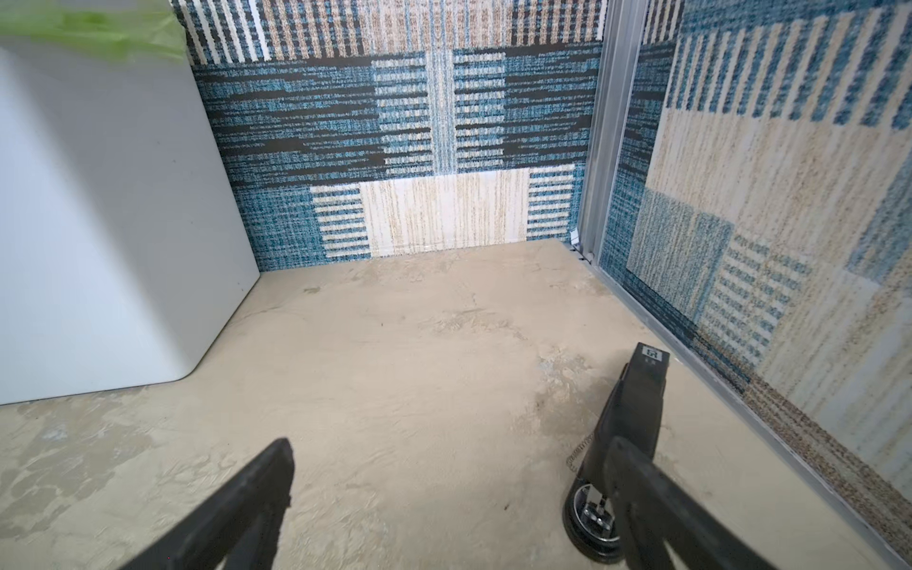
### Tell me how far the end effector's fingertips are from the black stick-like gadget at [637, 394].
150 mm

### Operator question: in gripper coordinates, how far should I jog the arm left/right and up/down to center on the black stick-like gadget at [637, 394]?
right 113 mm, down 56 mm

